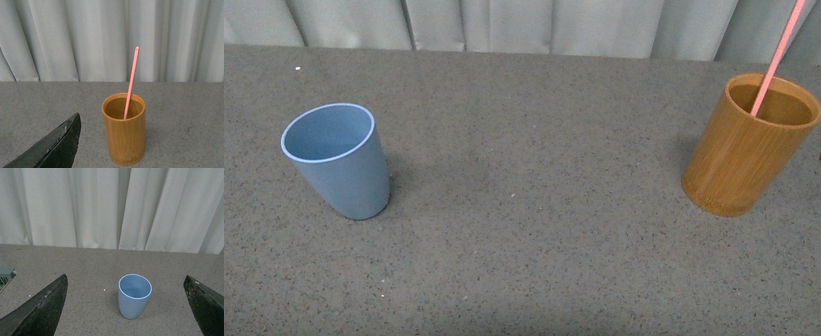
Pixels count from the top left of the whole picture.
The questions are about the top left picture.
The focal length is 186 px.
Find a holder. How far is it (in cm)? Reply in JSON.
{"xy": [125, 128], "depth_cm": 32.4}
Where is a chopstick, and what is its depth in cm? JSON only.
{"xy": [131, 82], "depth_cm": 36.9}
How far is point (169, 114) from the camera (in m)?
0.514
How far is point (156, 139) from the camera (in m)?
0.439
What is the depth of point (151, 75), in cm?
65.2
